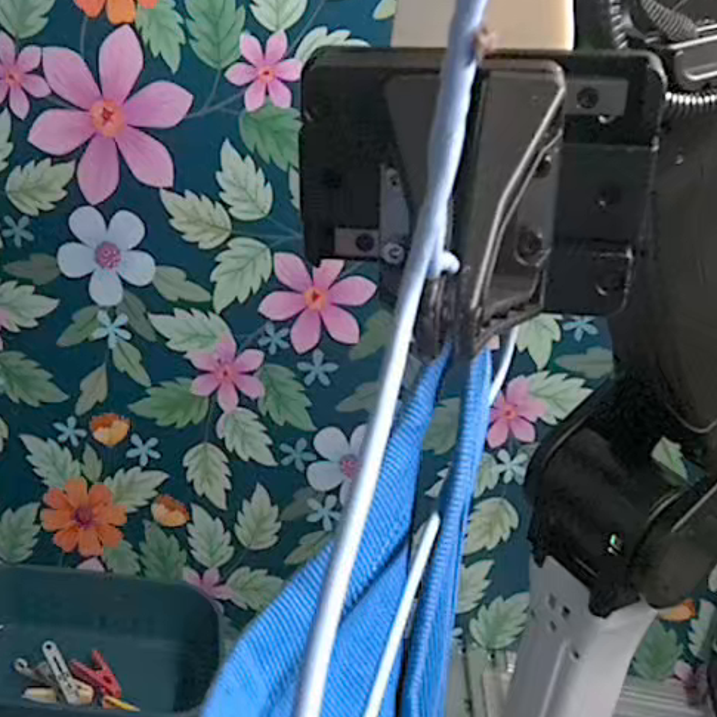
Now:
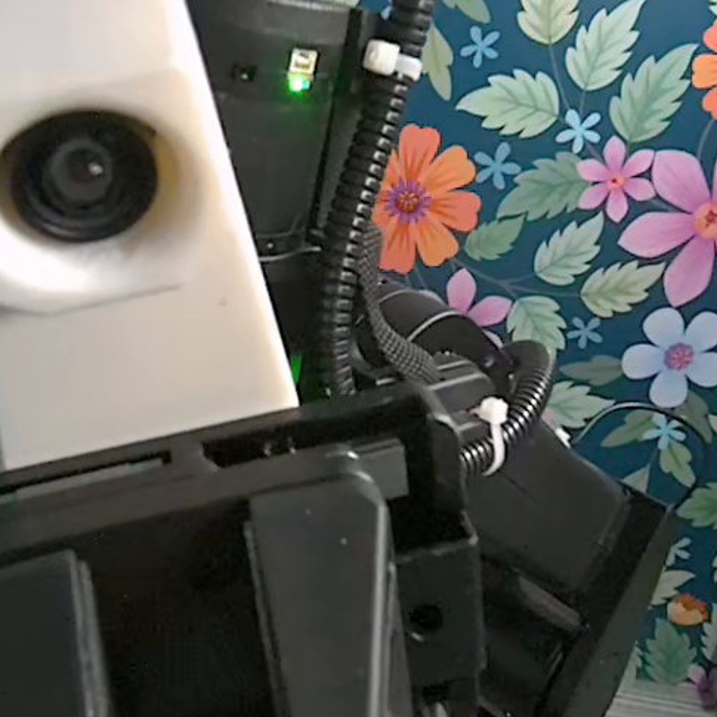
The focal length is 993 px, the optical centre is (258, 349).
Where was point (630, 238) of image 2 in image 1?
hidden
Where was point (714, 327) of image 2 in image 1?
hidden
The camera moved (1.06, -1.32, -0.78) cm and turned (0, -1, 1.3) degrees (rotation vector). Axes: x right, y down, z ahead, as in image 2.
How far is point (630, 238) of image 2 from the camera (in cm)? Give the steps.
Match in image 1: hidden, so can't triangulate
Depth: about 86.2 cm
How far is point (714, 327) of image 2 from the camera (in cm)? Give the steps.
Match in image 1: hidden, so can't triangulate
Depth: about 88.6 cm
